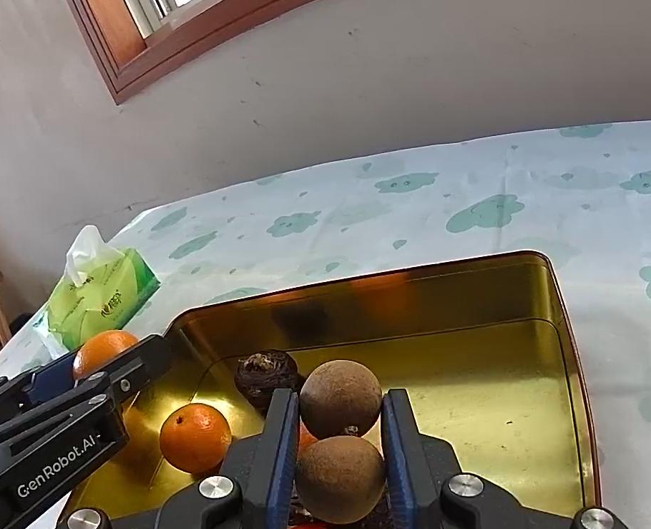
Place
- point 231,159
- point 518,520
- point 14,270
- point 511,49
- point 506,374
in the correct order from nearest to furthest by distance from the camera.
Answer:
1. point 518,520
2. point 506,374
3. point 511,49
4. point 231,159
5. point 14,270

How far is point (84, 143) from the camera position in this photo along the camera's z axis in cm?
100.2

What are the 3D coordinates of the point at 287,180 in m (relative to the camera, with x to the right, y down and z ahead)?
(-0.050, -0.112, 0.582)

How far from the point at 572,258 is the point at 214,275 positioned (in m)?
0.331

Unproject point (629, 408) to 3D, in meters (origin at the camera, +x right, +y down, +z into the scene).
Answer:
(0.140, 0.064, 0.160)

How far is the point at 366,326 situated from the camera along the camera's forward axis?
0.261 m

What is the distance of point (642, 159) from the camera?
1.034ft

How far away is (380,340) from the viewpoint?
0.264m

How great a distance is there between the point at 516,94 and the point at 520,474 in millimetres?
507

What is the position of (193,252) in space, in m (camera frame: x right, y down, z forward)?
(-0.160, -0.016, 0.517)

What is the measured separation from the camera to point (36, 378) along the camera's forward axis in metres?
0.178

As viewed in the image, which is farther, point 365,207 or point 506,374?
point 365,207

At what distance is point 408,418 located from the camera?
101mm

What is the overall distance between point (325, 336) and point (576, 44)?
0.478 meters

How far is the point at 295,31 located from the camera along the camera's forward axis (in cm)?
60.3

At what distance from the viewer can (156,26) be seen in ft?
2.763

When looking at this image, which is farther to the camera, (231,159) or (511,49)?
(231,159)

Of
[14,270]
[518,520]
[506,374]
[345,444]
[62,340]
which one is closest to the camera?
[518,520]

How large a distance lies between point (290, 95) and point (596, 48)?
466 millimetres

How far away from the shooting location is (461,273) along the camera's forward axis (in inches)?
8.74

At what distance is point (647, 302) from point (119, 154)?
1.062 meters

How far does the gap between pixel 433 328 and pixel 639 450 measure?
13.6cm

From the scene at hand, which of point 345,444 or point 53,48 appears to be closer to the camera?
point 345,444
